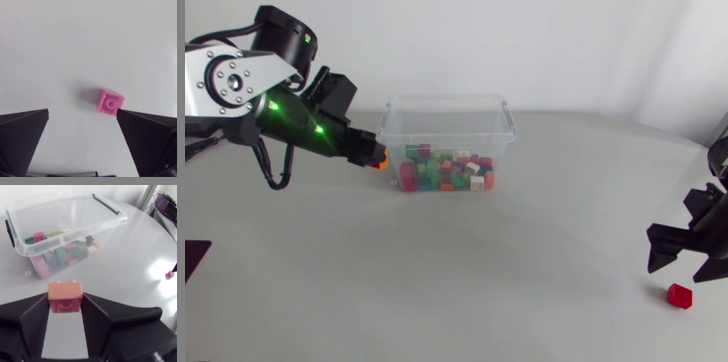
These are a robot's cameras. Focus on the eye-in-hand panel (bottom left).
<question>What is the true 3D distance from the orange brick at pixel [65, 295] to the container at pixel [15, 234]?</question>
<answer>0.14 m.</answer>
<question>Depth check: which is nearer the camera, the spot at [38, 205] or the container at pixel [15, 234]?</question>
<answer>The container at pixel [15, 234].</answer>
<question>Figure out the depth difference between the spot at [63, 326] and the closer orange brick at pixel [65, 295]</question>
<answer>0.16 m.</answer>
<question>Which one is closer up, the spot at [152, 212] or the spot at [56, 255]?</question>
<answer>The spot at [56, 255].</answer>
